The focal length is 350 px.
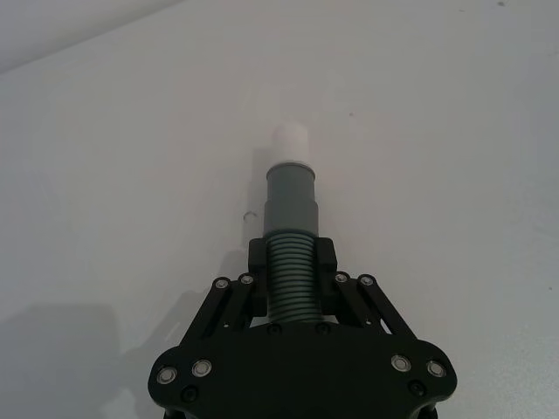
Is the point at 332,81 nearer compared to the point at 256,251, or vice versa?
the point at 256,251

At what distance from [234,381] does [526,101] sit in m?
0.253

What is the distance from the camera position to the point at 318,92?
25.4 centimetres

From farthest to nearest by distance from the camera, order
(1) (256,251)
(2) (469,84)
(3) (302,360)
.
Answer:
(2) (469,84), (1) (256,251), (3) (302,360)

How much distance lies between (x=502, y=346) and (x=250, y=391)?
0.444ft

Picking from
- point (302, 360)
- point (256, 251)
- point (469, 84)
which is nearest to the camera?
point (302, 360)

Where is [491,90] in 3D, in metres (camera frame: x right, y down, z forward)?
(0.148, -0.084, 0.237)

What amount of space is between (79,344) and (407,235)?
19.2 cm

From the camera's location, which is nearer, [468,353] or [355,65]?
[468,353]

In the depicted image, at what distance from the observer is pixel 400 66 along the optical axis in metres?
0.256

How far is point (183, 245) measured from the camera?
21.0cm

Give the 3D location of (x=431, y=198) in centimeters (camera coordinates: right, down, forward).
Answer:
(9.2, -0.7, 20.5)

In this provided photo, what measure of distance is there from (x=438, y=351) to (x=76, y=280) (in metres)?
0.197

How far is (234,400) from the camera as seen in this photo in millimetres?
96

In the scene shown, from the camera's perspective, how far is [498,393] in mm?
156

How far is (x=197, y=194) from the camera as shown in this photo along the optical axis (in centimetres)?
22.5

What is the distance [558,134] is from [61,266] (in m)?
0.320

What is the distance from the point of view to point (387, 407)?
0.094 m

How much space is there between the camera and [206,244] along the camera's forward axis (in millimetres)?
209

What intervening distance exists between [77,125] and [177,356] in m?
0.227

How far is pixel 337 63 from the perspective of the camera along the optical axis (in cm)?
26.5

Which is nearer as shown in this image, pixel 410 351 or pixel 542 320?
pixel 410 351

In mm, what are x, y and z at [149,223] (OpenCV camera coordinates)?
(-82, 8, 218)
